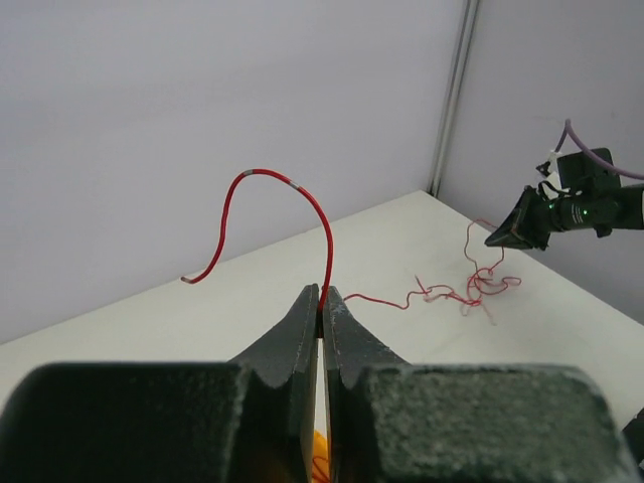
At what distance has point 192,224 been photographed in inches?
31.80

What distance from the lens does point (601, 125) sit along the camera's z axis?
0.770 m

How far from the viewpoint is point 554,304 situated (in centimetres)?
79.9

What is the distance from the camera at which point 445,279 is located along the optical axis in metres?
0.855

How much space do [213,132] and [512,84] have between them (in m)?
0.675

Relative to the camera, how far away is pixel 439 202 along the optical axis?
43.31 inches

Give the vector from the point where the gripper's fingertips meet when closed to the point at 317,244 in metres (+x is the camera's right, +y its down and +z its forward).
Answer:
(-0.016, -0.026, 0.796)

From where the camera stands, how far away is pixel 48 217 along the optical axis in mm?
645

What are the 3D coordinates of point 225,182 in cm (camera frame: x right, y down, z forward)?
(-20.0, -13.2, 79.8)

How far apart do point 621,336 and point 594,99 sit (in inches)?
18.16

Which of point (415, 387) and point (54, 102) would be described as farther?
point (54, 102)

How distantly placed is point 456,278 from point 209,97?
61.3 centimetres

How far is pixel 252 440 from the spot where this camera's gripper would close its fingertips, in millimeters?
111

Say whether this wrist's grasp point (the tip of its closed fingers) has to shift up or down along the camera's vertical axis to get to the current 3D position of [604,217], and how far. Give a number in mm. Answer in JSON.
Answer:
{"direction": "up", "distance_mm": 60}

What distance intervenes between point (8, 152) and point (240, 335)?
0.458 metres

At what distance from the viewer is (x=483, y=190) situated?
1.052m

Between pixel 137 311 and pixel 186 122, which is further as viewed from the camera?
pixel 137 311

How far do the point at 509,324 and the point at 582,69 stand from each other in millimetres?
519

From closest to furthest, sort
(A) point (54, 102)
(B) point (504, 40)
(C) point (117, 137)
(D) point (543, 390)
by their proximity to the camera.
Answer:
(D) point (543, 390), (A) point (54, 102), (C) point (117, 137), (B) point (504, 40)

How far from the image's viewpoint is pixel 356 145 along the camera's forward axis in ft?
3.091

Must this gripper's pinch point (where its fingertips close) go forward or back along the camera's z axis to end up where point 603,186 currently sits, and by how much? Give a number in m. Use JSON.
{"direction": "forward", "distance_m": 0.429}

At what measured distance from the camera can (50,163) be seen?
1.987ft

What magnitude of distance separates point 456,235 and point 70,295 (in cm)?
85.0

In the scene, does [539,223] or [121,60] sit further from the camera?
[539,223]

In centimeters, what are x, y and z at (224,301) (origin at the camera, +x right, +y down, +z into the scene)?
(-20.1, 10.8, 79.5)

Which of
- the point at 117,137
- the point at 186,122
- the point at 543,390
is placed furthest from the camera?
the point at 186,122

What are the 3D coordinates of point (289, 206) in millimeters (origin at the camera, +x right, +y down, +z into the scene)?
(-83, -96, 926)
